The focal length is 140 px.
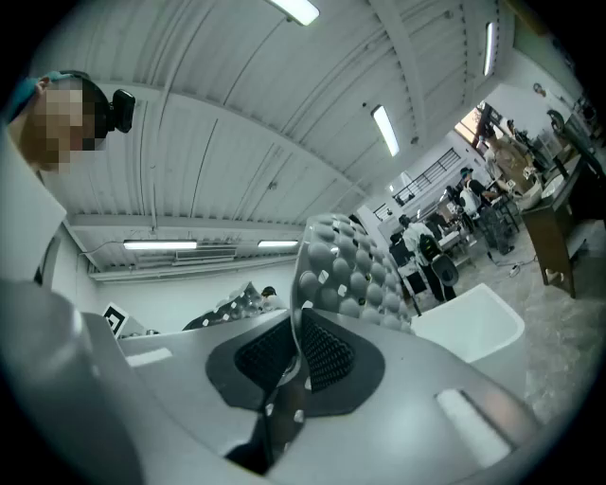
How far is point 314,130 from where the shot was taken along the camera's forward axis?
62.49 inches

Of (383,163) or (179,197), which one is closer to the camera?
(179,197)

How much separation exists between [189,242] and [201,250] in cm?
57.2

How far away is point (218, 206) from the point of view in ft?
6.611

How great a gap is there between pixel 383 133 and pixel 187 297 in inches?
180.80

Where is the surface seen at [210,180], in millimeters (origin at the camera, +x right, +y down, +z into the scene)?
(-1176, -756, 1590)

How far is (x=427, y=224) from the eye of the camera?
109.48 inches

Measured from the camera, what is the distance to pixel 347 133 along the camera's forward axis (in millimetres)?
1782

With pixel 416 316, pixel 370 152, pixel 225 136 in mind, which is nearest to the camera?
pixel 416 316

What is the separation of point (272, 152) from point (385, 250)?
369.2cm

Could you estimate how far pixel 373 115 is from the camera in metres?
1.308

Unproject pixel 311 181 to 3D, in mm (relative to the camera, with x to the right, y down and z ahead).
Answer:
(181, -1034, 2458)

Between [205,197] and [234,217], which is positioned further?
[234,217]

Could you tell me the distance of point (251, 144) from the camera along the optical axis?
1441 mm

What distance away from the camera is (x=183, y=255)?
2204 mm

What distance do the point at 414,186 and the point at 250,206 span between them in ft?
29.024

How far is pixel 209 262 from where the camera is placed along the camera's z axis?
2745mm
